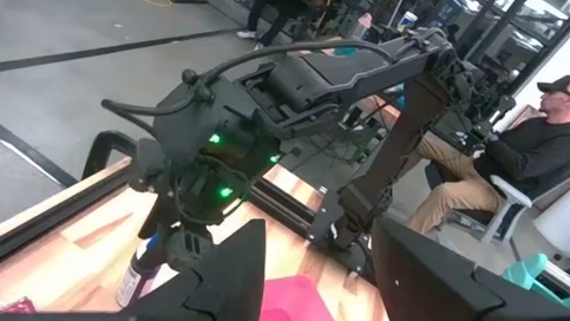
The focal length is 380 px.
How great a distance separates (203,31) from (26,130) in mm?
2856

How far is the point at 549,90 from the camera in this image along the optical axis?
2204mm

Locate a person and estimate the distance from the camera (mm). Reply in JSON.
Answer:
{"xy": [511, 154], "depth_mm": 2231}

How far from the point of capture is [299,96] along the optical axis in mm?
356

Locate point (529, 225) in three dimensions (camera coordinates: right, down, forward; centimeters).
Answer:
(274.2, 73.6, 420.8)

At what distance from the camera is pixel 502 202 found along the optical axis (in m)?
2.338

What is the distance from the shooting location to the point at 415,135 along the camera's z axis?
1.908ft

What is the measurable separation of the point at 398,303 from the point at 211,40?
4.459m

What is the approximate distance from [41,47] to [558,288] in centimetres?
293.6

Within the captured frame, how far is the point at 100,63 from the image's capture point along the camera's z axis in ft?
8.886

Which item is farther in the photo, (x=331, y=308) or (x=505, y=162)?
(x=505, y=162)

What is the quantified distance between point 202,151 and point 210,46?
4018 mm

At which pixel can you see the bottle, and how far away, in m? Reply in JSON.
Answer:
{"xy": [137, 280], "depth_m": 0.437}

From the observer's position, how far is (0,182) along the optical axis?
1.564m

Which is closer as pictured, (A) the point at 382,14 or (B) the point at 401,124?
(B) the point at 401,124

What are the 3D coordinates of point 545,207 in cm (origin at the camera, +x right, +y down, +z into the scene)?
(304.5, 54.5, 437.5)

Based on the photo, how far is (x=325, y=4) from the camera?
4164mm

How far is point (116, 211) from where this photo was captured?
1.902 feet

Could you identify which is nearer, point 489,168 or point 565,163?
point 565,163
